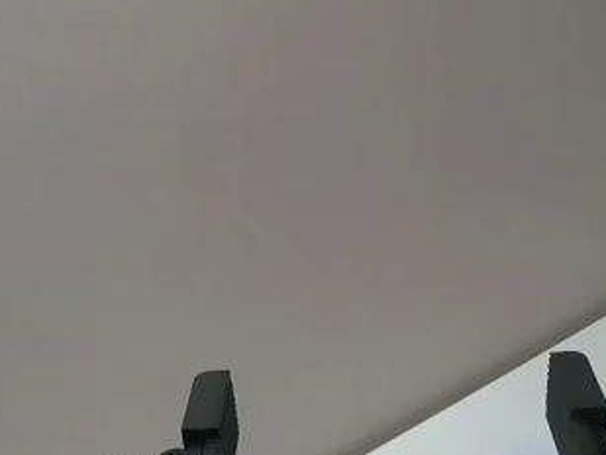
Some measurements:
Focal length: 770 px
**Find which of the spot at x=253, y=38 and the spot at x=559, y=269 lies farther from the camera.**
The spot at x=559, y=269.

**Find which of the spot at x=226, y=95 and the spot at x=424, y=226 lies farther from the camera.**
The spot at x=424, y=226.

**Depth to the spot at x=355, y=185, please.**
44.3 cm.

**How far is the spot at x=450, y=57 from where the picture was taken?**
44.6 cm.

